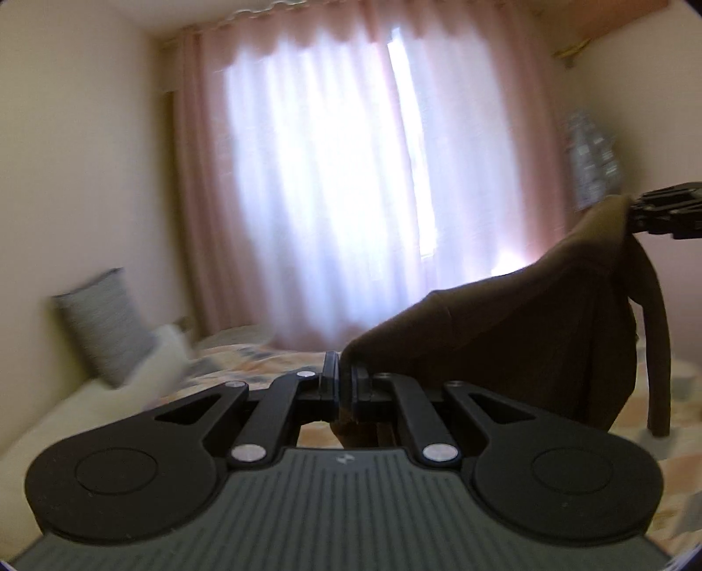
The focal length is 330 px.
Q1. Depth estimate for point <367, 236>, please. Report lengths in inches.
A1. Around 74.9 in

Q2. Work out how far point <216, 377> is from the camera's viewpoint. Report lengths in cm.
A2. Around 120.2 cm

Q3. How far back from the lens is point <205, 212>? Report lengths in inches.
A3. Around 70.7 in

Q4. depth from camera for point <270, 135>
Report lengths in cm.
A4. Around 172.8 cm

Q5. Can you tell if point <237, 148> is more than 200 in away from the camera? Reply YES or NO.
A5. NO

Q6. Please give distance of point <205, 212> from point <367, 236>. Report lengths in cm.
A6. Around 96.5 cm

